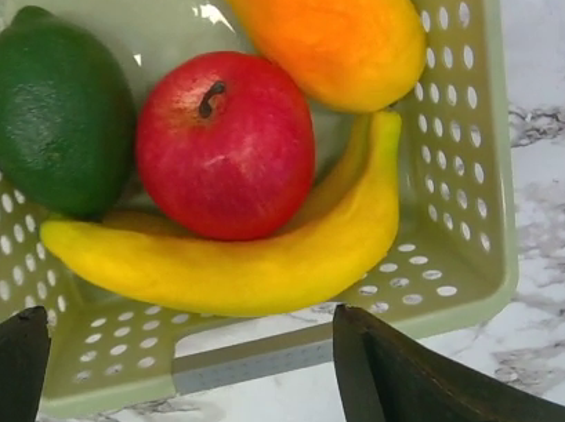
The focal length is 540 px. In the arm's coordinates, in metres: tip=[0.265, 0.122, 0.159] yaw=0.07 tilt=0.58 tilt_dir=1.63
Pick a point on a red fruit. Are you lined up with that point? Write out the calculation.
Red fruit: pixel (224, 130)
Spot straight below the gripper: (200, 241)
Offset right in the image ≈ 0.010 m
Offset up in the image ≈ 0.046 m
Image right, in the arm's axes = (cos(yaw), sin(yaw)) = (cos(0.07), sin(0.07)) = (0.998, 0.070)
Image up, in the arm's axes = (-sin(yaw), cos(yaw)) = (-0.070, 0.998)
Move = offset right × image right + offset up × image up = 0.010 × (0.998, 0.070) + 0.046 × (-0.070, 0.998) = (0.007, 0.047) m
Goal = tip + move = (0.265, 0.122) + (0.007, 0.047) = (0.272, 0.169) m
Length of the move = √(0.007² + 0.047²) = 0.048 m
Lined up (within 0.02 m)? 0.048 ≥ 0.02, so no
